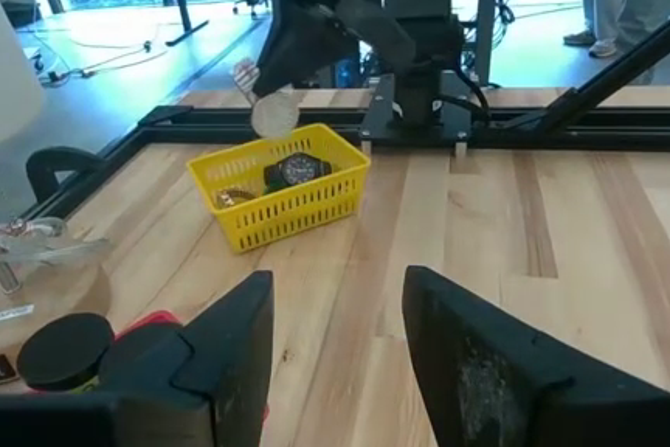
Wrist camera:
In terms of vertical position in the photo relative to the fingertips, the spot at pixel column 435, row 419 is further down.
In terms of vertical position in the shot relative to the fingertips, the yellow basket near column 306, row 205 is further up.
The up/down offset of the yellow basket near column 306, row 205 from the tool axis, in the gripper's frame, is 0.10m down.
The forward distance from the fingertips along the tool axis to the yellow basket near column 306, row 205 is 0.33m.
